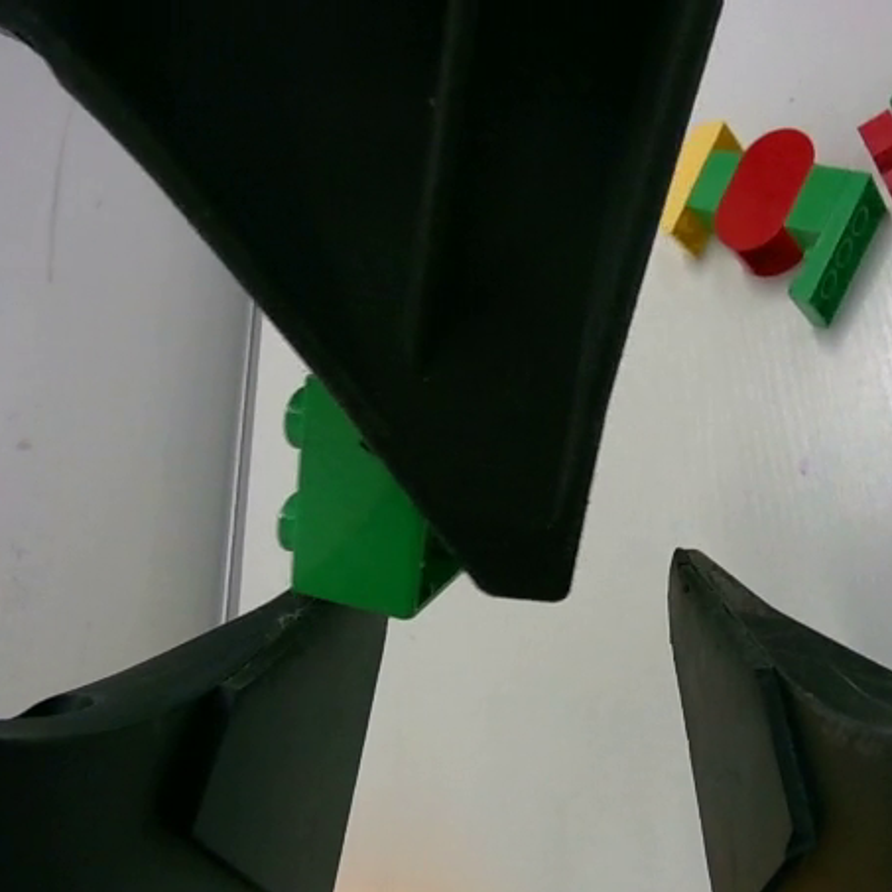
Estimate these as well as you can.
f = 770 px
sensor-to-green square brick at column 721, row 162 distance: 379 millimeters
fingertip-to-green square brick at column 721, row 162 lateral offset: right: 89 millimeters
gripper approach offset of the red oval lego: 252 millimeters
